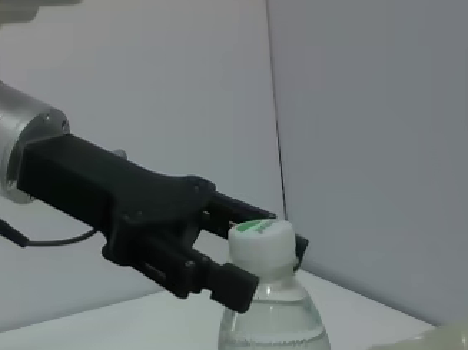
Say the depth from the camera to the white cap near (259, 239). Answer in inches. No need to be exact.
16 inches.
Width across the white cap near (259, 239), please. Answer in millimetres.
31 millimetres.
